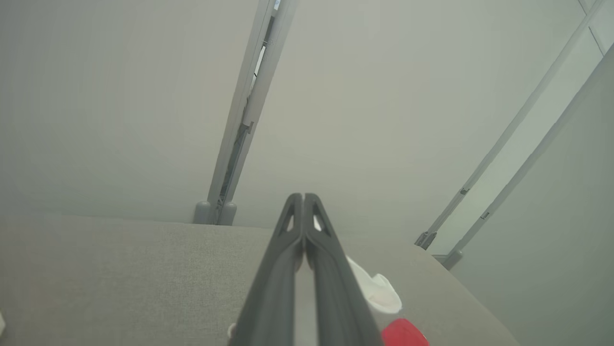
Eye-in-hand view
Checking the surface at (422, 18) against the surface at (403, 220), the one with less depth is the surface at (422, 18).
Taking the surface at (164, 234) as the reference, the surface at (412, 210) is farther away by 25.6 inches.
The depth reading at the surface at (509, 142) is 37.7 inches.
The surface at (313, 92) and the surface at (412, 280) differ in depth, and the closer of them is the surface at (412, 280).
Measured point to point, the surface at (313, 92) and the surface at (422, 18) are 13.7 inches apart.
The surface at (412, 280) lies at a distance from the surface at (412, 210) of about 22.2 inches.
